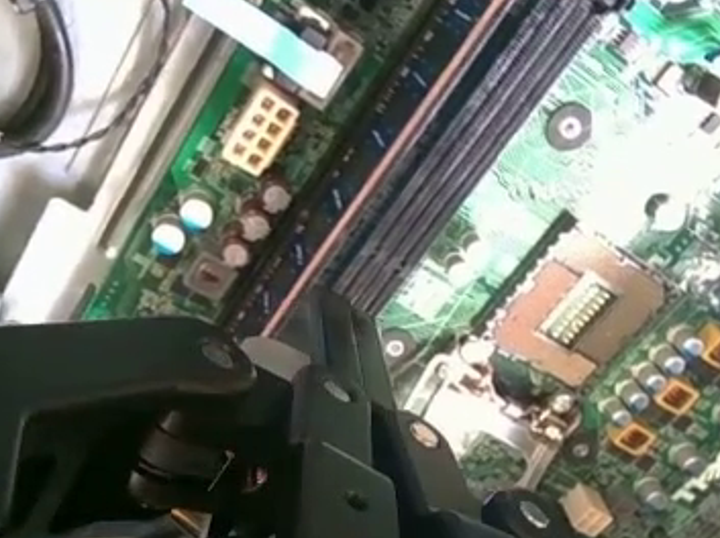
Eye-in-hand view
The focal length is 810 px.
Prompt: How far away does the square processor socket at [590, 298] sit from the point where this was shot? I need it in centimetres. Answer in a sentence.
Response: That's 22.8 cm.

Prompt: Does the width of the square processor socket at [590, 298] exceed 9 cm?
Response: No

